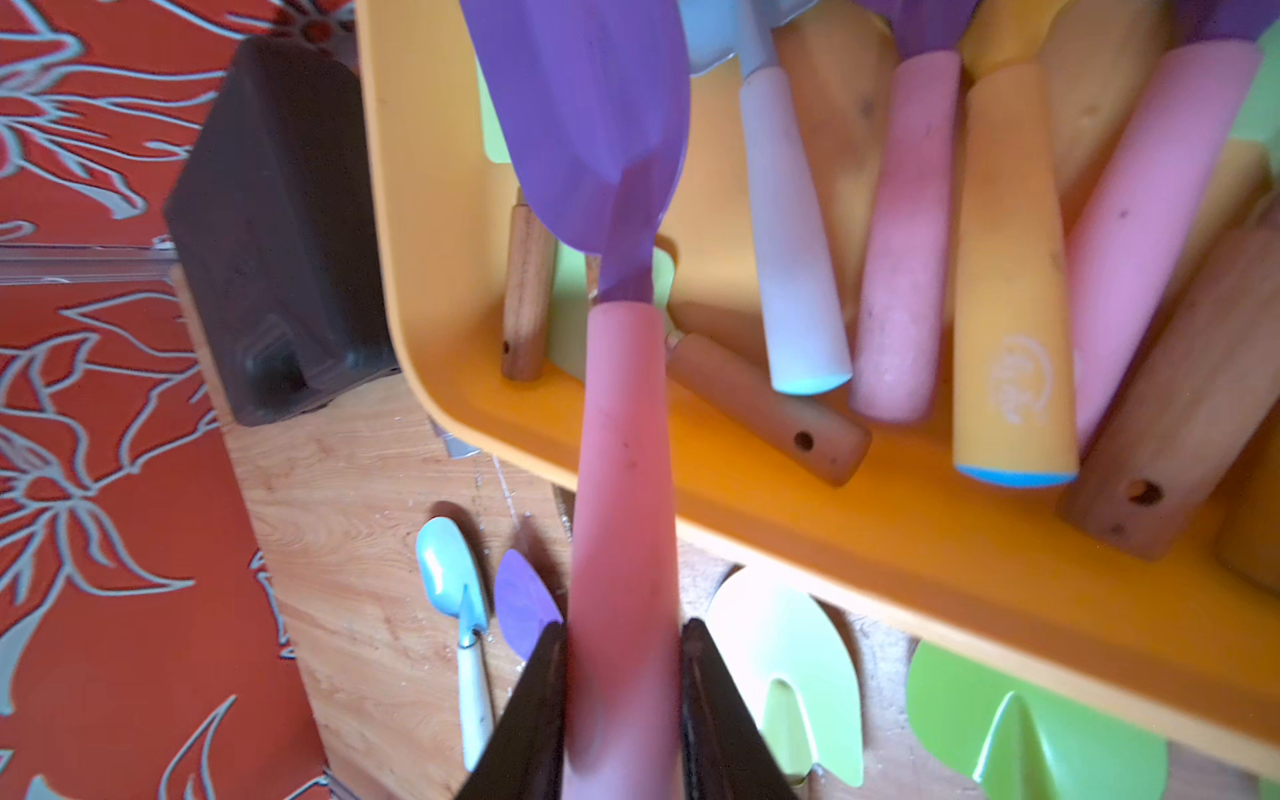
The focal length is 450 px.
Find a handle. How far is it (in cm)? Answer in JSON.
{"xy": [807, 340], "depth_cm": 14.5}
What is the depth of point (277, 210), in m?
0.268
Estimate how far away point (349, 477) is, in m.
0.435
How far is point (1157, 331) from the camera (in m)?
0.121
